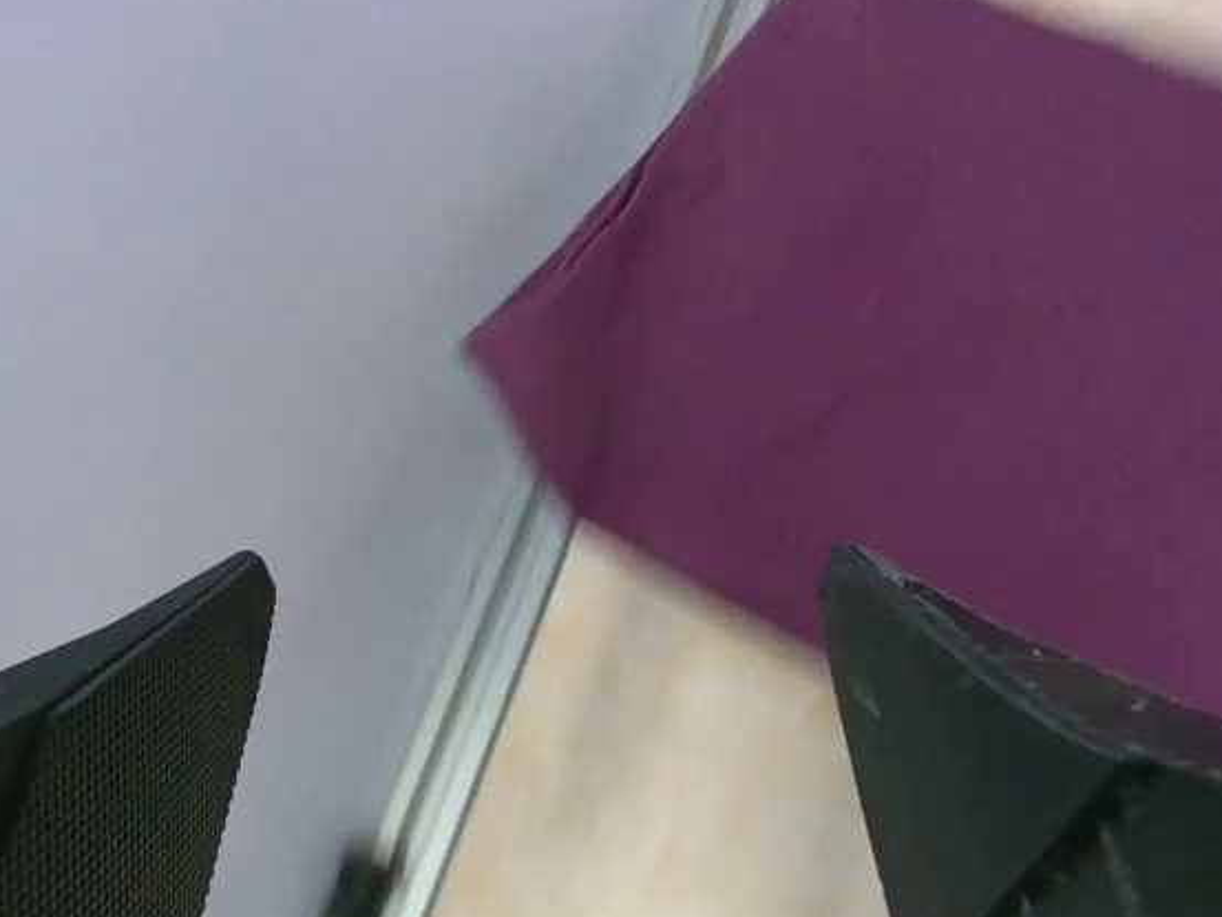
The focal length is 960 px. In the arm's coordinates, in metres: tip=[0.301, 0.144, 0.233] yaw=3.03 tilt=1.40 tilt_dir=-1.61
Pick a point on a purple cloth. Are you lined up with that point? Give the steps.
Purple cloth: pixel (995, 312)
Spot straight below the gripper: (775, 788)
Gap right in the image ~ 0.102 m
Gap up in the image ~ 0.159 m
Image right, in the arm's axes = (cos(yaw), sin(yaw)) = (cos(3.03), sin(3.03)) = (-0.994, 0.111)
Image up, in the arm's axes = (-sin(yaw), cos(yaw)) = (-0.111, -0.994)
Move = gap right * image right + gap up * image up = 0.102 * (-0.994, 0.111) + 0.159 * (-0.111, -0.994) = (-0.119, -0.147) m
Goal = tip + move = (0.301, 0.144) + (-0.119, -0.147) = (0.182, -0.003) m
Length of the move = sqrt((-0.119)**2 + (-0.147)**2) = 0.189 m
Lined up (within 0.02 m)? 0.189 >= 0.02, so no
